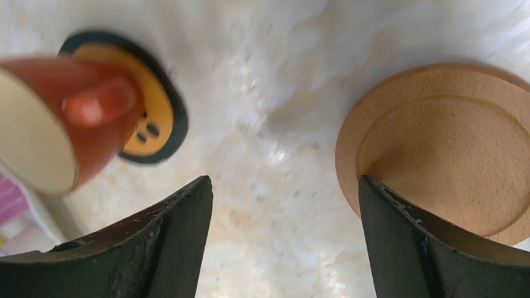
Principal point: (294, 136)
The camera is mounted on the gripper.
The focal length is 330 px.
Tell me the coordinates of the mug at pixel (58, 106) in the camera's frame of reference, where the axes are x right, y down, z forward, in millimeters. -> (-92, -11, 126)
